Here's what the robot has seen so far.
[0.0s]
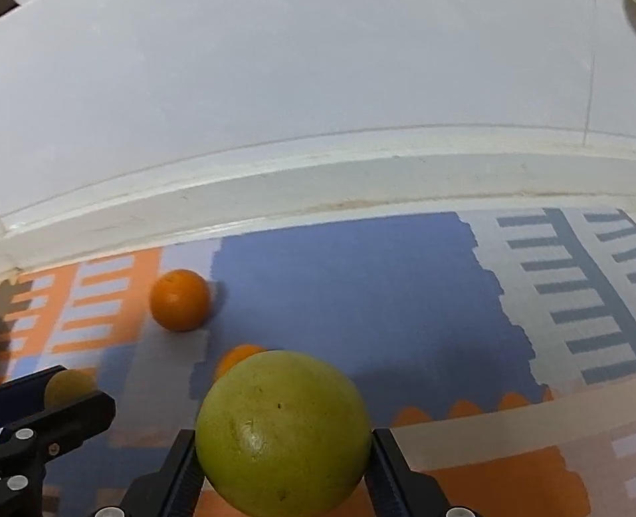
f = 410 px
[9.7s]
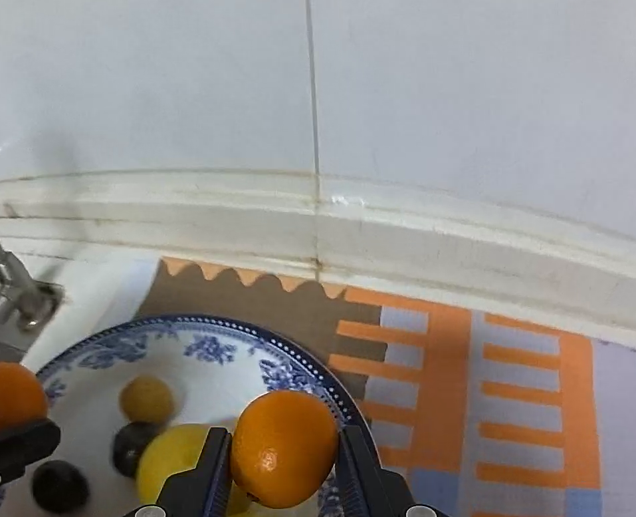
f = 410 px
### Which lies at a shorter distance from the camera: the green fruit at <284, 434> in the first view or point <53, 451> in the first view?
the green fruit at <284, 434> in the first view

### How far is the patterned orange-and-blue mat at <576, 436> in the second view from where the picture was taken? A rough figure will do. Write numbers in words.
eighteen centimetres

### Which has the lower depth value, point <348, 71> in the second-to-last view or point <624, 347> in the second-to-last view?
point <624, 347> in the second-to-last view

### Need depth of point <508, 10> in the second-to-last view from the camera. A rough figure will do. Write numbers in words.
twenty-six centimetres

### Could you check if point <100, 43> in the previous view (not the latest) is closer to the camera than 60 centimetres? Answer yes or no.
yes

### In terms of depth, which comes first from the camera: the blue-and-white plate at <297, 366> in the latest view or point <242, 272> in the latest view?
the blue-and-white plate at <297, 366> in the latest view

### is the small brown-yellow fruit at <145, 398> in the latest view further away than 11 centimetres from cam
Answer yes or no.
yes

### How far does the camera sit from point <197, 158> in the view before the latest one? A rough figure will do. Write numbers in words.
thirty-three centimetres

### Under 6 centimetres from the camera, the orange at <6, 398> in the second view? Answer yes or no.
no

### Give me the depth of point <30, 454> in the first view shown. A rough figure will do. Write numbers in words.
ten centimetres

